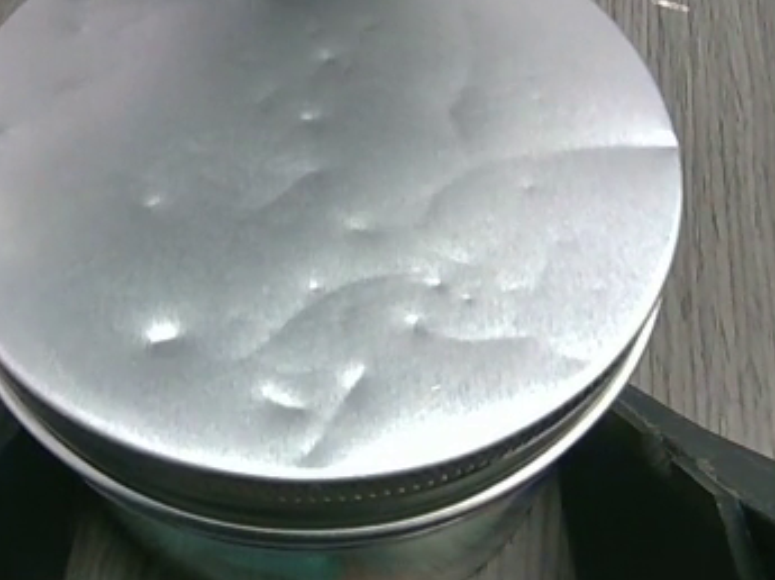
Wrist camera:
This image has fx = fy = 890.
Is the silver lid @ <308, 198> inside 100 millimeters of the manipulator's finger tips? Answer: Yep
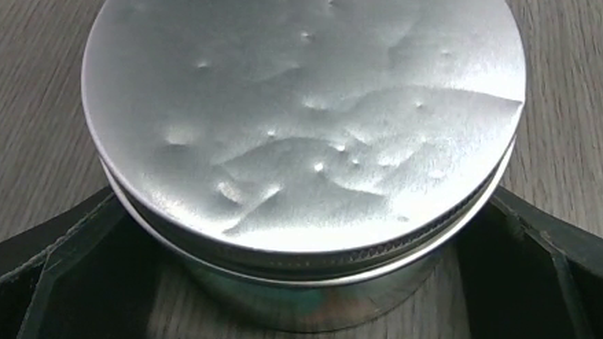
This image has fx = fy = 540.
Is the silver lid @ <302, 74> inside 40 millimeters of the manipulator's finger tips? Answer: Nope
